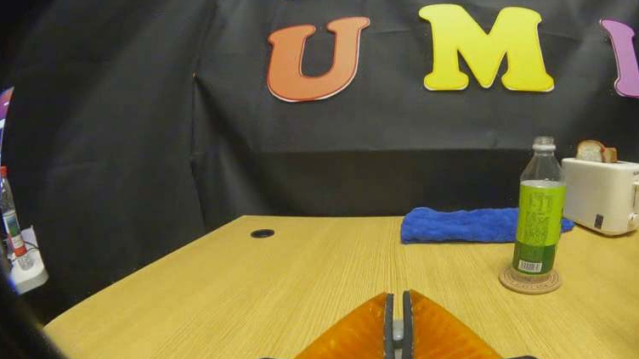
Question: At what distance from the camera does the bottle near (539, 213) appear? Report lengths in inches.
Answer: Around 8.6 in

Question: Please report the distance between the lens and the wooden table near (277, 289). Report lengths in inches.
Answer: Around 13.2 in

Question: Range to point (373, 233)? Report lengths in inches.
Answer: Around 20.8 in

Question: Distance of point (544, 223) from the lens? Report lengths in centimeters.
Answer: Around 21.4 cm

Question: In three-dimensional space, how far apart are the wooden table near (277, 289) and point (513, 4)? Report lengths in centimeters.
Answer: Around 87.8 cm

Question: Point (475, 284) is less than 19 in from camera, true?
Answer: Yes

